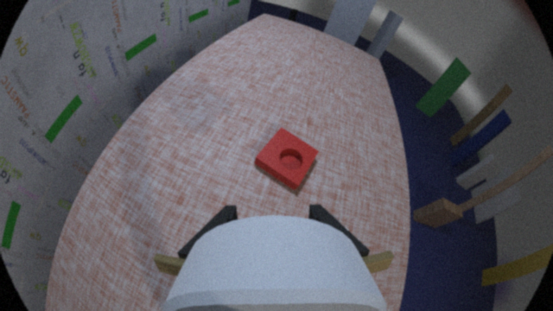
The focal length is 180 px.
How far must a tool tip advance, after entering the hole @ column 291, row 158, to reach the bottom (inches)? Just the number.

0.7

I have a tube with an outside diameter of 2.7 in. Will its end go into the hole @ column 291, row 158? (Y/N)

N

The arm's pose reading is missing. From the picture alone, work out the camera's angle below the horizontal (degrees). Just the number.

57

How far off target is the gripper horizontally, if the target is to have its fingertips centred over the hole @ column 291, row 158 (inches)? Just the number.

6.3

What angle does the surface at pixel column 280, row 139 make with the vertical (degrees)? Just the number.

90

